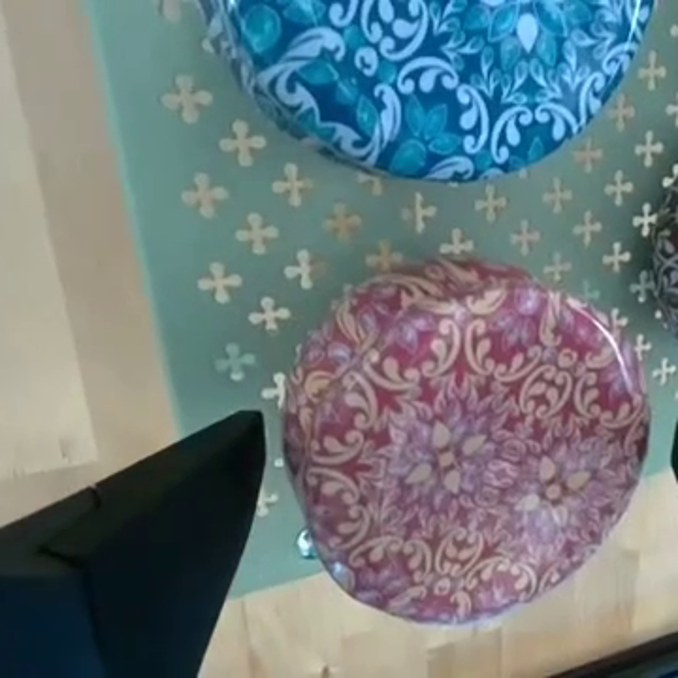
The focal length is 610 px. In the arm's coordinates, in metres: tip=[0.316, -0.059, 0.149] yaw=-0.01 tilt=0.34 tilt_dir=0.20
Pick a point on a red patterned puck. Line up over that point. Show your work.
Red patterned puck: pixel (471, 437)
Where the gripper would land: (478, 438)
Offset right in the image ≈ -0.007 m
Offset up in the image ≈ 0.008 m
Image right, in the arm's axes = (cos(yaw), sin(yaw)) = (cos(-0.01), sin(-0.01)) = (1.000, -0.010)
Image up, in the arm's axes = (-sin(yaw), cos(yaw)) = (0.010, 1.000)
Move = offset right · image right + offset up · image up = -0.007 · (1.000, -0.010) + 0.008 · (0.010, 1.000) = (-0.007, 0.008) m
Goal = tip + move = (0.316, -0.059) + (-0.007, 0.008) = (0.309, -0.051) m
Length of the move = √((-0.007)² + 0.008²) = 0.011 m
Lined up before moving (within 0.02 m)? 0.011 < 0.02, so yes
